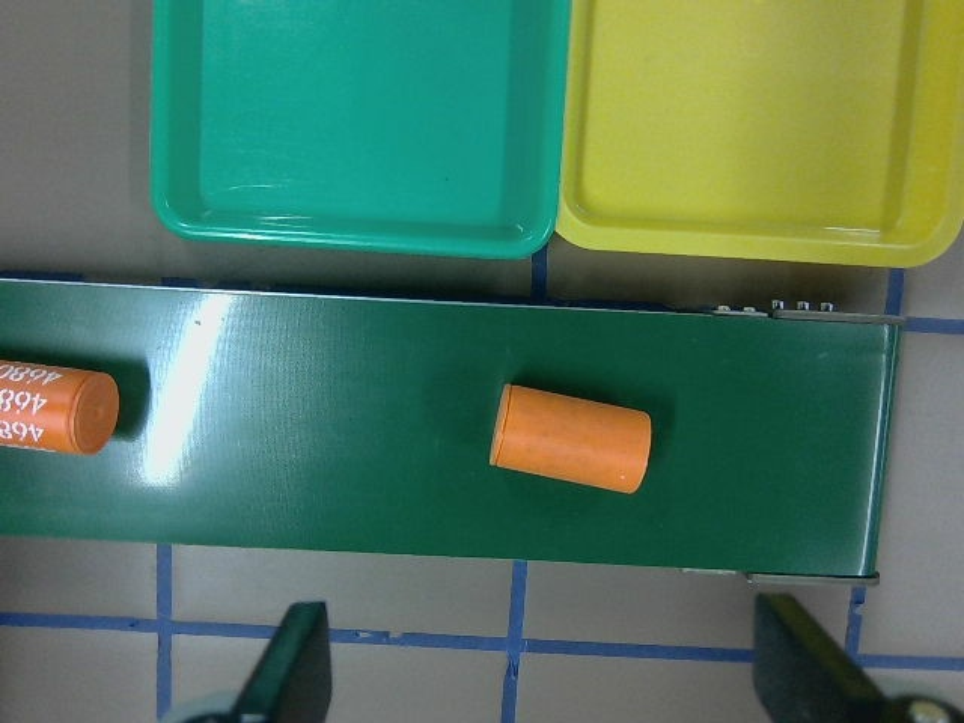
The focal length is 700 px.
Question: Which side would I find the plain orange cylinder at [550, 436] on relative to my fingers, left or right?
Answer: Right

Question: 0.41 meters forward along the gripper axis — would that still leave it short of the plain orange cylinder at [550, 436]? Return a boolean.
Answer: False

